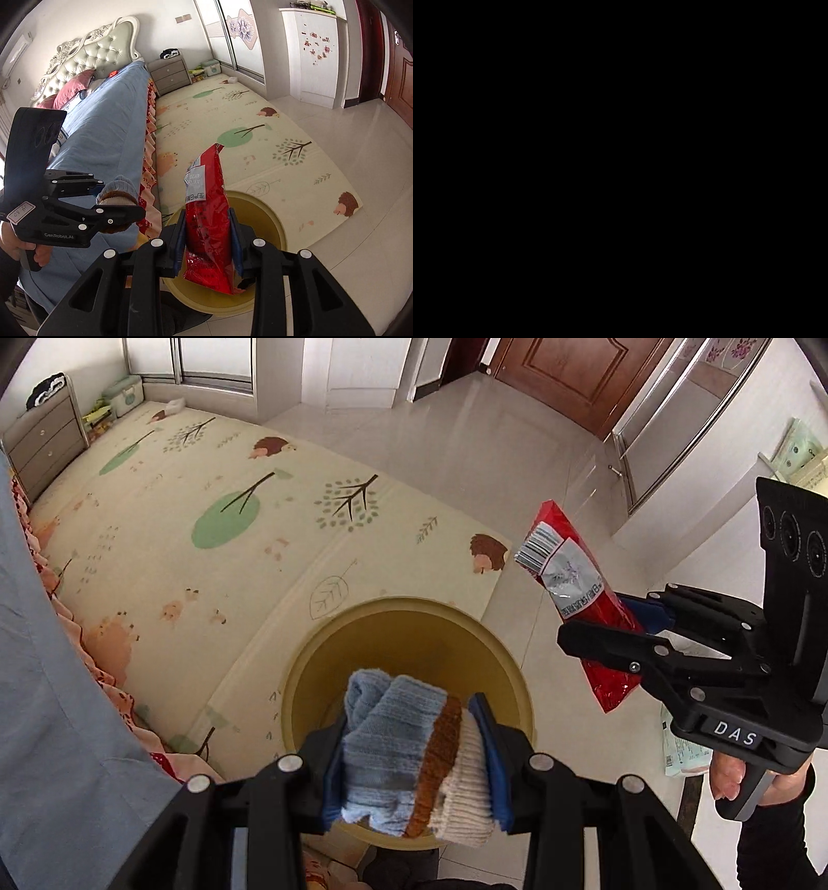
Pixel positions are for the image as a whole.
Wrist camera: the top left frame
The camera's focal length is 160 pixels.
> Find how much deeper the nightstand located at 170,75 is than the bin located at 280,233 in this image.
122.6 cm
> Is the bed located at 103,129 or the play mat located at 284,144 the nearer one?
the bed
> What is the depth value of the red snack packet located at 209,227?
9.6 cm
